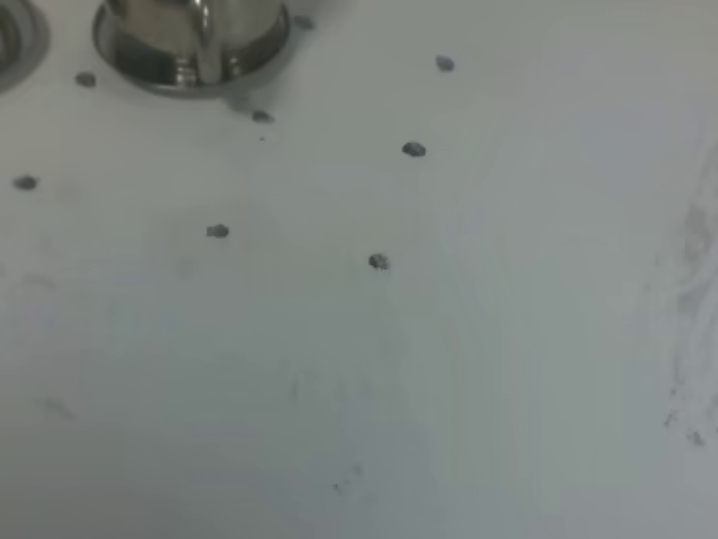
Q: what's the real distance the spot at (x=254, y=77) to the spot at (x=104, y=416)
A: about 20 centimeters
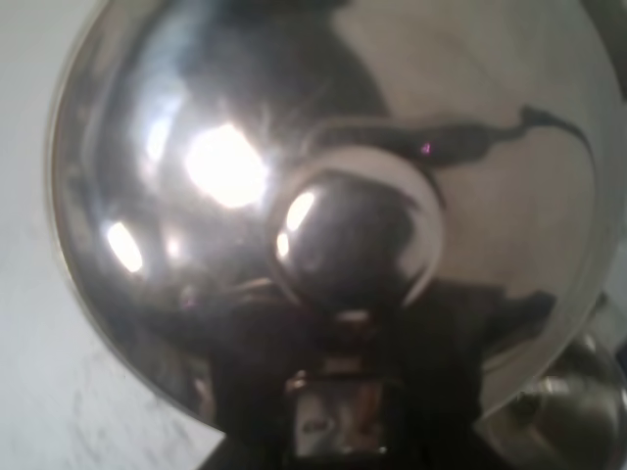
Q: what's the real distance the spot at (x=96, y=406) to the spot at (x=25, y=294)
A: about 6 centimeters
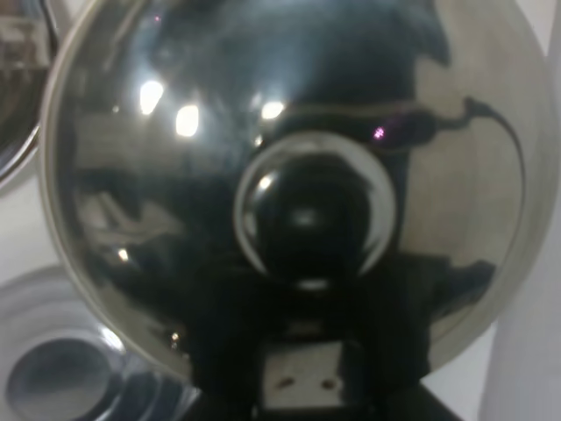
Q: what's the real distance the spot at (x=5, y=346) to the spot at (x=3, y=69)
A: about 10 centimeters
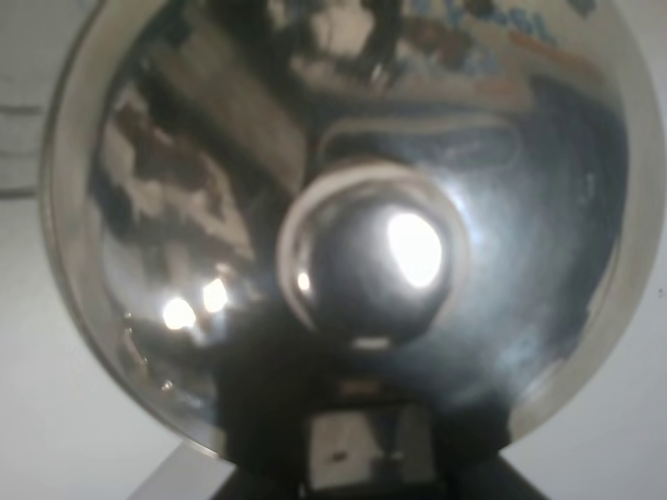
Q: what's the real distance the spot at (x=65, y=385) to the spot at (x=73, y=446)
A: about 9 centimeters
